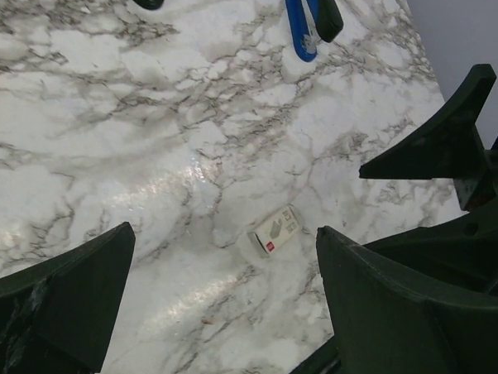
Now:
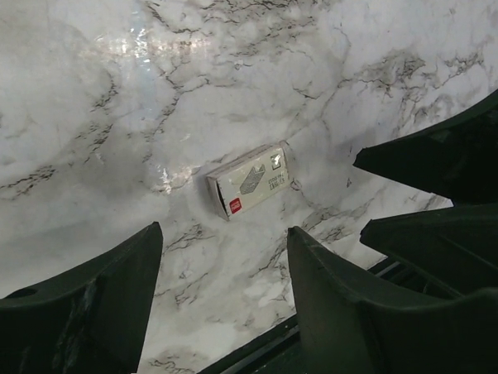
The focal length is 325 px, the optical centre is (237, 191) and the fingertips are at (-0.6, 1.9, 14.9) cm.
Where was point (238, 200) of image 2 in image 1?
[271, 242]
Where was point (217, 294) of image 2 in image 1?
[276, 315]
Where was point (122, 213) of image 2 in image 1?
[205, 263]
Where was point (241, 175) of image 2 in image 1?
[268, 226]
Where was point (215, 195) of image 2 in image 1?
[256, 243]
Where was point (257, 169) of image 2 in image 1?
[277, 221]
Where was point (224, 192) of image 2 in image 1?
[261, 238]
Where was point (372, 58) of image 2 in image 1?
[329, 142]
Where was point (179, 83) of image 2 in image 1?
[220, 184]
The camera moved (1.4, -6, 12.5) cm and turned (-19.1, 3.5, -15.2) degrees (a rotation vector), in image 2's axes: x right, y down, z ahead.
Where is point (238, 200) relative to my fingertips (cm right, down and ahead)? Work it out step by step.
In image 1: (271, 242)
Lens distortion: small
With the camera's turn undone = (271, 242) rotated by (19.1, -3.5, 15.2) degrees = (251, 138)
Parallax in y = 138 − 200 = -62 px
Pixels from centre = 138 − 191 = -53 px
Depth = (focal length × move down − pixels from centre × move ahead) / parallax = (325 × (-6) − (-53) × 12.5) / (-62) = (-1950 − (-662.5)) / (-62) = -1287.5 / (-62) = 20.8 cm
Right of the camera = (x − centre x) × depth / focal length = (238 − 237) × 20.8 / 325 = 0.1 cm
Down from the camera = (y − centre y) × depth / focal length = (200 − 191) × 20.8 / 325 = 0.6 cm
From the fingertips = (right, down, depth) − fingertips = (0.1, 0.6, 20.8) − (-0.6, 1.9, 14.9) = (0.7, -1.3, 5.9) cm
Between the fingers? no
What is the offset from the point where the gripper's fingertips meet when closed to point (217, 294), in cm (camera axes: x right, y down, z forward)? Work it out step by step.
In image 1: (276, 315)
Lens distortion: small
With the camera's turn undone = (276, 315) rotated by (19.1, -3.5, 15.2) degrees = (236, 205)
Parallax in y = 205 − 294 = -89 px
Pixels from centre = 205 − 191 = 14 px
Depth = (focal length × move down − pixels from centre × move ahead) / parallax = (325 × (-6) − 14 × 12.5) / (-89) = (-1950 − 175) / (-89) = -2125 / (-89) = 23.9 cm
Right of the camera = (x − centre x) × depth / focal length = (217 − 237) × 23.9 / 325 = -1.5 cm
Down from the camera = (y − centre y) × depth / focal length = (294 − 191) × 23.9 / 325 = 7.6 cm
From the fingertips = (right, down, depth) − fingertips = (-1.5, 7.6, 23.9) − (-0.6, 1.9, 14.9) = (-0.9, 5.7, 9.0) cm
Between the fingers? no
